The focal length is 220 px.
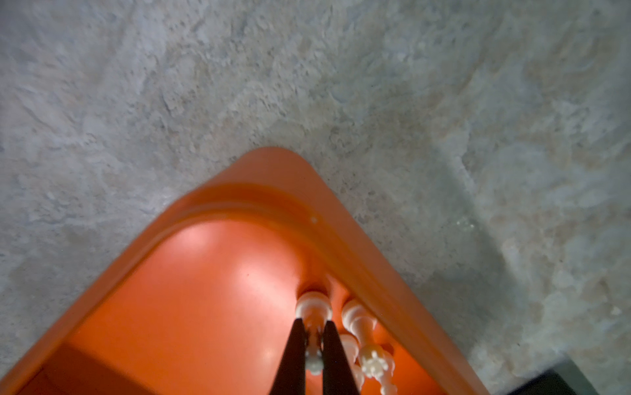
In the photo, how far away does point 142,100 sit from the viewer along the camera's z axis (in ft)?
0.271

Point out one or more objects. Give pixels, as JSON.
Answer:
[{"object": "orange tray", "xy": [273, 195]}]

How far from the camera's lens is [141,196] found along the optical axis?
0.309 feet

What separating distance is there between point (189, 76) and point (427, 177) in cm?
10.3

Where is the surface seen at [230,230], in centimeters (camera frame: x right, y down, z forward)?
(-3.5, 1.1, 9.6)

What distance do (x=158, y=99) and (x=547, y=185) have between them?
0.170 metres

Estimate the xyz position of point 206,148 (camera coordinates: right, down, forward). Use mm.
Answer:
(-42, -20, 89)

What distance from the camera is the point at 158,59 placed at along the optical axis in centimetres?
7.9

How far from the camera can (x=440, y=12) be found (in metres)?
0.078

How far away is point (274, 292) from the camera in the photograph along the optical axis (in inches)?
4.30

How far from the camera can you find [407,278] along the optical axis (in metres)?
0.116

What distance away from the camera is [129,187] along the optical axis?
93 millimetres

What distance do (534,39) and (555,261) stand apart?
103 mm

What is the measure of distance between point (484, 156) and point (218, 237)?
0.121 metres

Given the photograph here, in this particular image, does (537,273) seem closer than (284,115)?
No

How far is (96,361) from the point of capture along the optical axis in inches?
4.66

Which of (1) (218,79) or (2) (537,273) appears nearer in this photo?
(1) (218,79)
